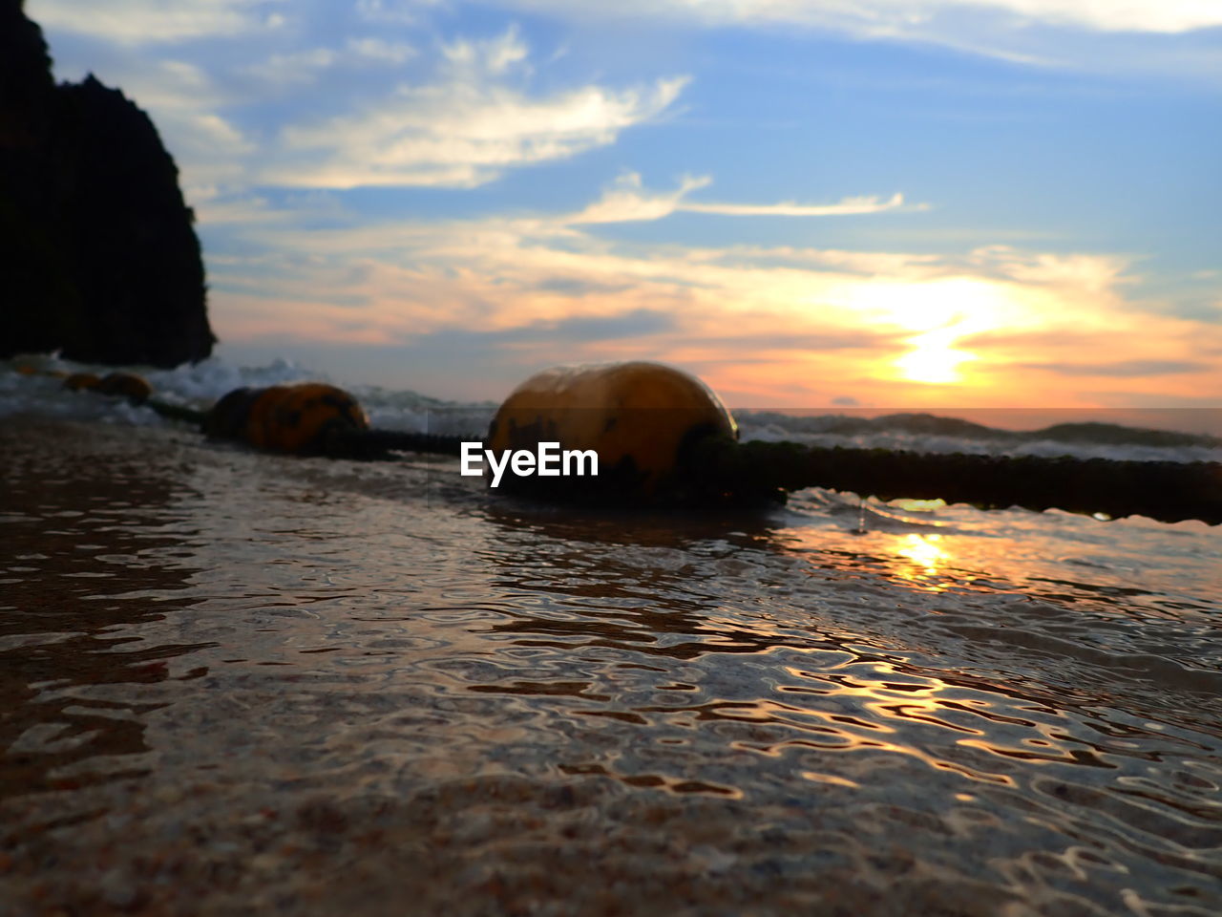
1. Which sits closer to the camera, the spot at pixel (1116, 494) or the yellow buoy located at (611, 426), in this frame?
The spot at pixel (1116, 494)
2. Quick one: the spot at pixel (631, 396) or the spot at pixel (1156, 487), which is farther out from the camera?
The spot at pixel (631, 396)
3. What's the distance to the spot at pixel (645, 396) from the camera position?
110.3 cm
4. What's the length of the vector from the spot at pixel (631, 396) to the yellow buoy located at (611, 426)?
3.6 cm
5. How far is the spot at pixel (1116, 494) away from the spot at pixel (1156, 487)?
2.8 cm
